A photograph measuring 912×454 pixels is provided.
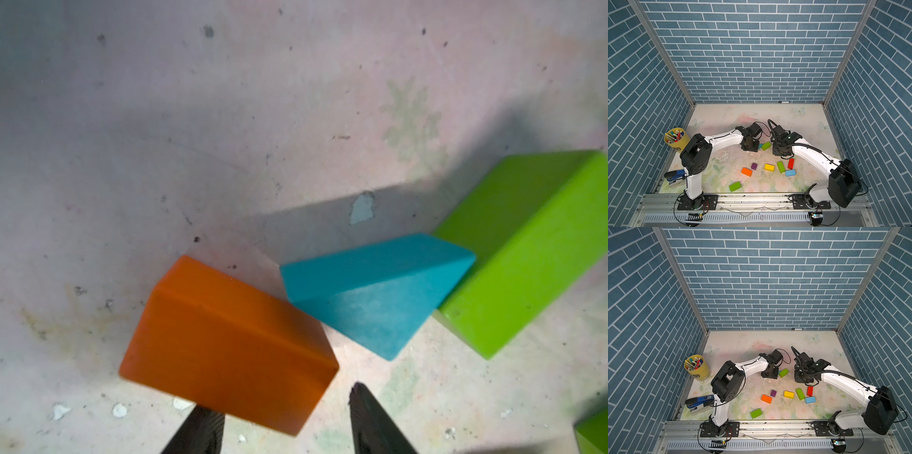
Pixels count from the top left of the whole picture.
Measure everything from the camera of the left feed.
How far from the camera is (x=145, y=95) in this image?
0.075 meters

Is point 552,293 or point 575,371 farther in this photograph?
point 575,371

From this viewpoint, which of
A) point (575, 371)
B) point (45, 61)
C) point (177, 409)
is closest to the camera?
point (45, 61)

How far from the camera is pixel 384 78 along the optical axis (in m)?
0.086

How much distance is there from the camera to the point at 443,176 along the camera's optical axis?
98mm

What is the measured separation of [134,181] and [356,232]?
0.077 metres

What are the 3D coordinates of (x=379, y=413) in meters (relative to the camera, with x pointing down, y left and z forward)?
(0.051, -0.022, 0.074)

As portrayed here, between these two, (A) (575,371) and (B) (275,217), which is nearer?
(B) (275,217)

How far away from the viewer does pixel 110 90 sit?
7.3 cm

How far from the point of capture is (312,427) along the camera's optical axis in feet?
0.379

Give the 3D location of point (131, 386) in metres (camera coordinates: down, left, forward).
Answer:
(0.060, 0.068, 0.095)

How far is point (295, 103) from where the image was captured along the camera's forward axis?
0.083 metres

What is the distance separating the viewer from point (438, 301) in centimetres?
7.8

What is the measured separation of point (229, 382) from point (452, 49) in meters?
0.118

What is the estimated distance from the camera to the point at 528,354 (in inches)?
5.01

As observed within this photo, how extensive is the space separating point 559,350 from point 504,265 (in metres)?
0.096

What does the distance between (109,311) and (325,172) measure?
9.1 cm

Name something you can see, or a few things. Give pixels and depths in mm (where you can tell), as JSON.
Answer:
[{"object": "orange block", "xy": [229, 346]}, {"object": "teal triangle", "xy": [375, 291]}, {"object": "green block", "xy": [534, 252], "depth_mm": 77}]
